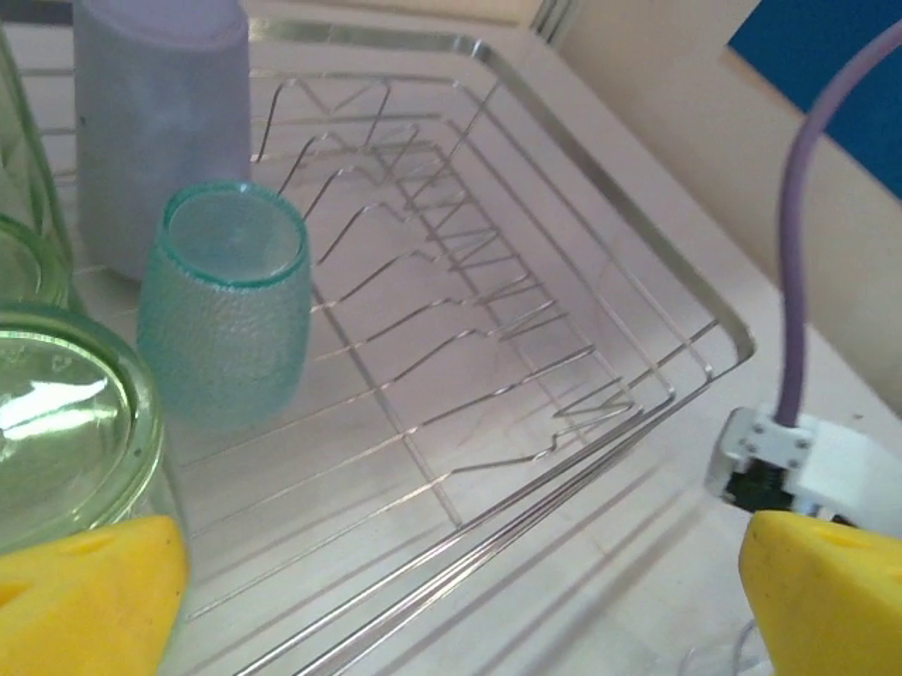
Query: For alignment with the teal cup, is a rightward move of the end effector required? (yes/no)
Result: No.
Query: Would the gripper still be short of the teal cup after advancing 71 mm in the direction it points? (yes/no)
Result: Yes.
